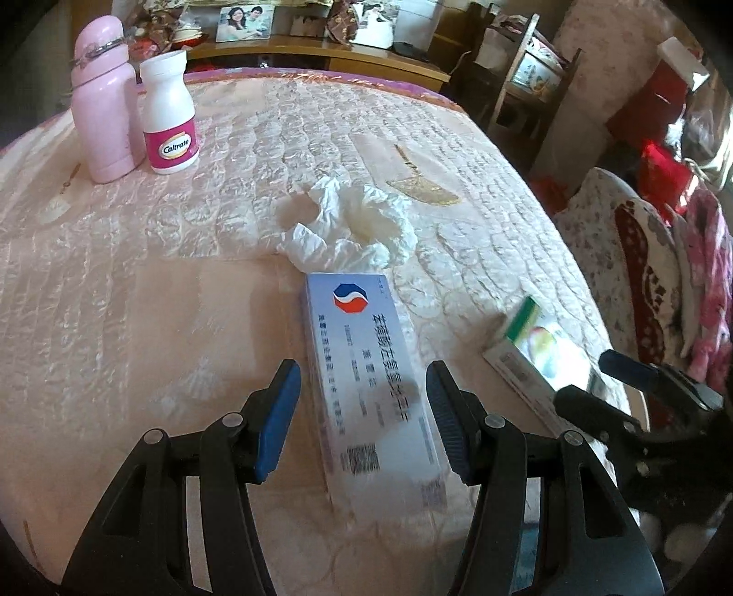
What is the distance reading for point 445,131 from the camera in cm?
35.4

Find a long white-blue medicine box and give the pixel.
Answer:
[371,376]

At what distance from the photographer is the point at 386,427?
0.364 feet

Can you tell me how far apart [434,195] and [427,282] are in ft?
0.349

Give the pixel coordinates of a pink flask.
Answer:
(103,96)

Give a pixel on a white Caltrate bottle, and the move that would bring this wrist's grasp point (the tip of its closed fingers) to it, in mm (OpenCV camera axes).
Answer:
(170, 114), offset (-150, -179, 15)

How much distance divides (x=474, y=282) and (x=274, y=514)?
0.632 ft

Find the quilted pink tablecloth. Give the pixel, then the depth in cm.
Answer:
[137,298], 12.9 cm

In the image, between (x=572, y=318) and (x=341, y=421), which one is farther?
(x=572, y=318)

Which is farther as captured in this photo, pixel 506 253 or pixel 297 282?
pixel 506 253

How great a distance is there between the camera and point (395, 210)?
0.561 ft

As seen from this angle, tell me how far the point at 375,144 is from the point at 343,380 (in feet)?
0.840

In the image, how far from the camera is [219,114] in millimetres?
255

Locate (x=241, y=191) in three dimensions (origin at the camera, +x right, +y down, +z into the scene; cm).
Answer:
(-9.3, -8.2, 19.1)

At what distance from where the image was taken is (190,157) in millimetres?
191

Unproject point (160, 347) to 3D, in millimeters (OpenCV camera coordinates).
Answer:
(-108, 25, 121)

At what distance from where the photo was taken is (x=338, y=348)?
4.93 inches

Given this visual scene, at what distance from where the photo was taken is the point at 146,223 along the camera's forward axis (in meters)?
0.157

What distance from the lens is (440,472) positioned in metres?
0.104

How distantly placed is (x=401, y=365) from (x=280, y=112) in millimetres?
322

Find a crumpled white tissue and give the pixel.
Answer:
[352, 225]

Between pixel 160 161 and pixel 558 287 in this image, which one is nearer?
pixel 160 161
